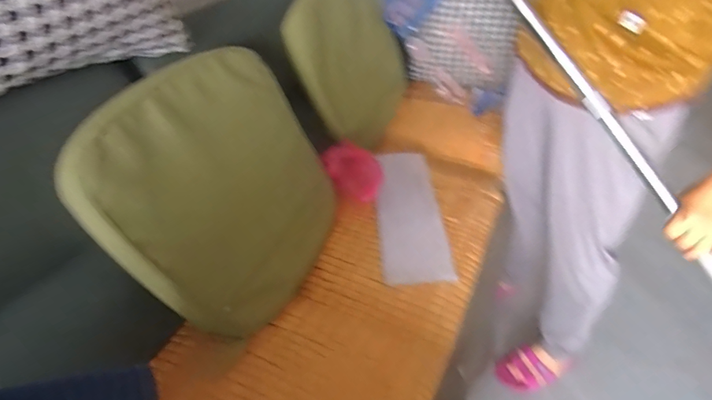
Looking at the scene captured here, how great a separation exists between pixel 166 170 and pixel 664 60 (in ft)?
2.474

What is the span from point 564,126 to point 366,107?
62.4 cm

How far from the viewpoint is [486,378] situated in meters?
1.056

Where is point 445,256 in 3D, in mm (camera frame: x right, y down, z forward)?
(194, 124, 887)

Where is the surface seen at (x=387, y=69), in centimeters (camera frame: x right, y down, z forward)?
(9.3, -38.5, 120.2)

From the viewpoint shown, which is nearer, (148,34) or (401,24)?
(148,34)

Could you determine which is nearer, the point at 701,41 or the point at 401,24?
the point at 701,41

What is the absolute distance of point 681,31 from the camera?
562 mm

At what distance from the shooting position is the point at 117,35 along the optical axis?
0.596 meters

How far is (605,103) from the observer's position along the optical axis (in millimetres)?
635

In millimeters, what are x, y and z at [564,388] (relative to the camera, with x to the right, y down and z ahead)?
(498, 450, 977)

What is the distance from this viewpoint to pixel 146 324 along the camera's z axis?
2.426 feet

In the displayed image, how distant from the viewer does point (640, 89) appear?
0.615m

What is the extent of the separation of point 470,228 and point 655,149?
1.247 ft

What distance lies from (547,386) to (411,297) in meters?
0.469

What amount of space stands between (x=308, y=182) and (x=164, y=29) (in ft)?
1.306

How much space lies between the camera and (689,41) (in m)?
0.569

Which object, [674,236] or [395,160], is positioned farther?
[395,160]

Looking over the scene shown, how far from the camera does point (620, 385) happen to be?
36.96 inches

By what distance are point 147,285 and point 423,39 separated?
113.0cm

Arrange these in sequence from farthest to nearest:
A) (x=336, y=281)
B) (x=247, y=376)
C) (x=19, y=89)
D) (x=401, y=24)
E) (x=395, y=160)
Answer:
(x=401, y=24) → (x=395, y=160) → (x=336, y=281) → (x=247, y=376) → (x=19, y=89)

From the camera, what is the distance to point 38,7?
49.4 centimetres

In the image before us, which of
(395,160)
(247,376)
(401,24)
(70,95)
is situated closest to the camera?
(70,95)
